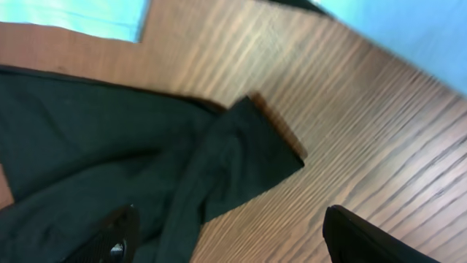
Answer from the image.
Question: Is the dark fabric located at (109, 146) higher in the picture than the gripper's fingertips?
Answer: Yes.

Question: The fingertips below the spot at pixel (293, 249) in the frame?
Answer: No.

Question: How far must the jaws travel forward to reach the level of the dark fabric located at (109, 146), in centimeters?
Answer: Something like 15 centimeters.

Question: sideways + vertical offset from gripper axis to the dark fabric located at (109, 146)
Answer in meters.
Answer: Move the gripper 0.13 meters to the left and 0.05 meters down.

